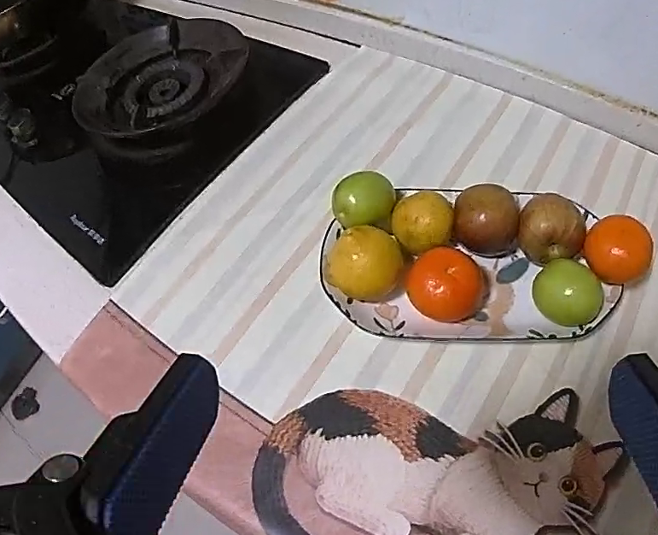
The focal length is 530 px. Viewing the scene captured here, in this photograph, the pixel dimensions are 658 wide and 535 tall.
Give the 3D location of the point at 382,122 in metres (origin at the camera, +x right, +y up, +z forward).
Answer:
(0.062, 0.172, 0.605)

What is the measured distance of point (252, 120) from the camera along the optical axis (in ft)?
2.06

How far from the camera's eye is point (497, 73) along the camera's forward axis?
595 mm

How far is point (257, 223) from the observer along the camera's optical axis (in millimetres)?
545

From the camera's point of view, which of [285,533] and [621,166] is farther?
[621,166]

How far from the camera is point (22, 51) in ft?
2.41

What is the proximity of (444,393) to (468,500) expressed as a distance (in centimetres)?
9.5

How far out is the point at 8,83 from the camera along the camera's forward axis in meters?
0.77

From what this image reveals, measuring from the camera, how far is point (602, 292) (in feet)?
1.32

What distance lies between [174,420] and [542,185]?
518 millimetres

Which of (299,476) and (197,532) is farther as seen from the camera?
(197,532)

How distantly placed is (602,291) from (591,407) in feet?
0.33

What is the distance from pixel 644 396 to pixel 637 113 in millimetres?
553

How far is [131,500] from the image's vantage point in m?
0.08

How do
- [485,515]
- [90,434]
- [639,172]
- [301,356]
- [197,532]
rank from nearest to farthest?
[485,515] → [301,356] → [639,172] → [197,532] → [90,434]

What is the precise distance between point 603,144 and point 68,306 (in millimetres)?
638

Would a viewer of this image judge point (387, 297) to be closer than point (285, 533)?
No

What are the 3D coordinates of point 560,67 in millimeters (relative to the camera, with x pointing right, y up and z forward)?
(272, 236, 547)

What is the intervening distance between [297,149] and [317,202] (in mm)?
85

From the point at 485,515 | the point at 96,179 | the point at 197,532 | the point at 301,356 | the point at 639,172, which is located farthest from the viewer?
the point at 197,532

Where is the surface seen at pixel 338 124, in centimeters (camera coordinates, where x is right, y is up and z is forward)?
(0.9, 17.0, 61.1)

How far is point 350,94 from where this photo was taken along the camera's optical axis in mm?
638

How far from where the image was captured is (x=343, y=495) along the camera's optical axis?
0.39 metres
